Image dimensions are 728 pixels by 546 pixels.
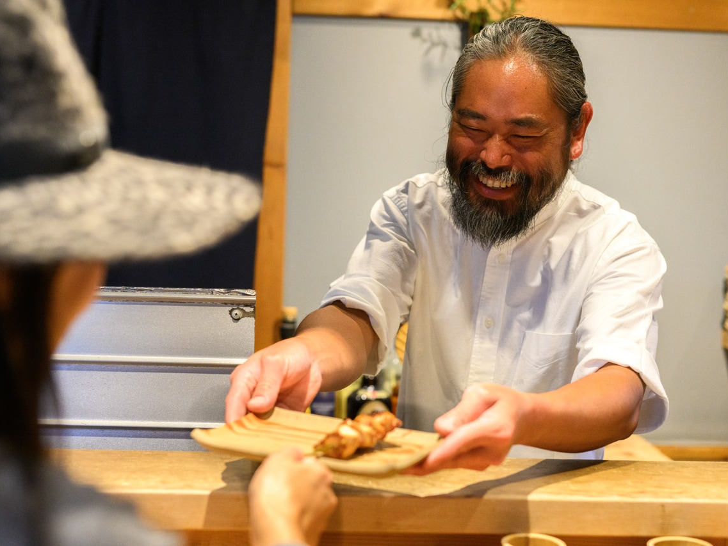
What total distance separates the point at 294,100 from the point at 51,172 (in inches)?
110

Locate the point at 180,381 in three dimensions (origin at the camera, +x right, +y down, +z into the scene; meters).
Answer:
(-0.44, 0.26, 1.72)

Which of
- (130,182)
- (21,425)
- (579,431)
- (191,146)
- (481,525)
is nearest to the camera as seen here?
(21,425)

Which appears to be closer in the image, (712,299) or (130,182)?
(130,182)

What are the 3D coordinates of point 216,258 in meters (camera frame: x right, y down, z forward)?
(-0.66, -0.07, 3.23)

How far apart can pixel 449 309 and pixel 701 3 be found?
87.2 inches

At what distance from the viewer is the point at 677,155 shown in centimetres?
344

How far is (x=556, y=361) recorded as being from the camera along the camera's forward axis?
6.72ft

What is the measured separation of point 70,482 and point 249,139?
2.70 meters

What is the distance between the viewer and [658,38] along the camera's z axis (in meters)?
3.38

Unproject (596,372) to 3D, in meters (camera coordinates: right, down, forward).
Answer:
(0.54, 0.23, 1.68)

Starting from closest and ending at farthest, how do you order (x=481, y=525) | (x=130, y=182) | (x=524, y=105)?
1. (x=130, y=182)
2. (x=481, y=525)
3. (x=524, y=105)

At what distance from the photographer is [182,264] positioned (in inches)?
126

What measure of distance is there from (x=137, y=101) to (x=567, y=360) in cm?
217

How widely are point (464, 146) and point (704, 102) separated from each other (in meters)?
2.04

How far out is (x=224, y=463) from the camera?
142 centimetres

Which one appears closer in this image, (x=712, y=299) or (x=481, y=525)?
(x=481, y=525)

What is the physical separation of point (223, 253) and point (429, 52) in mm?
1331

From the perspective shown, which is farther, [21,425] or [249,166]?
[249,166]

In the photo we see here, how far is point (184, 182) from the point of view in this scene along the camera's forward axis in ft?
2.59

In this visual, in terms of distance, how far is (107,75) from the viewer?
3.14m

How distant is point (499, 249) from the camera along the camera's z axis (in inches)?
83.0

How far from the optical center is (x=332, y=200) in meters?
3.41
